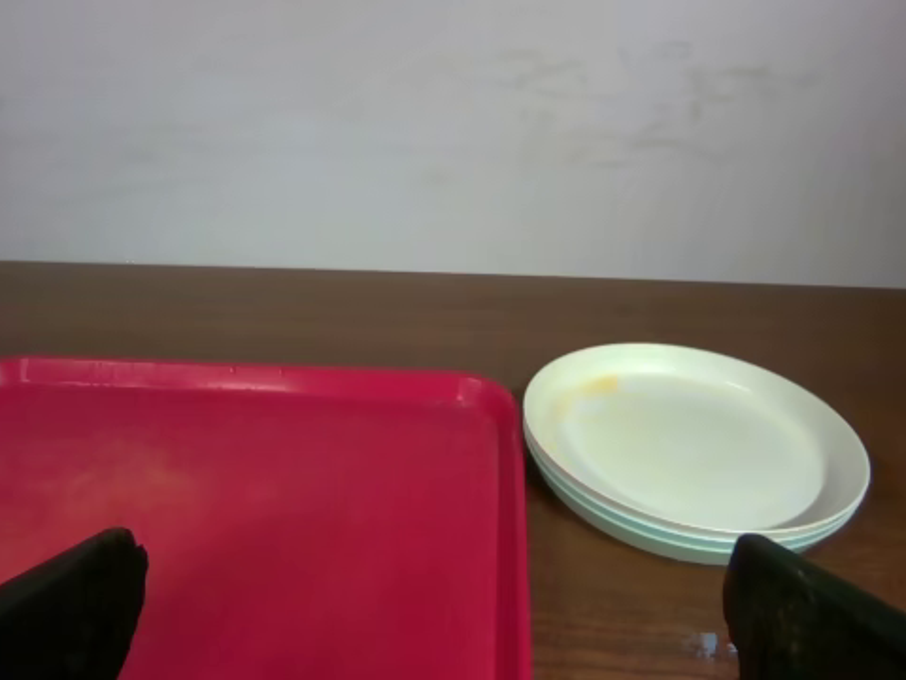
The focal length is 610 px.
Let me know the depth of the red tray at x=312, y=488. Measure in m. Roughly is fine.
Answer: Depth: 0.35 m.
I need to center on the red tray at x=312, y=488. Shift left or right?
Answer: Left, judging by the image.
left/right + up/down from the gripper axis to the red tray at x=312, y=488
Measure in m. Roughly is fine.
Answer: The gripper should go 0.07 m to the left and 0.16 m down.
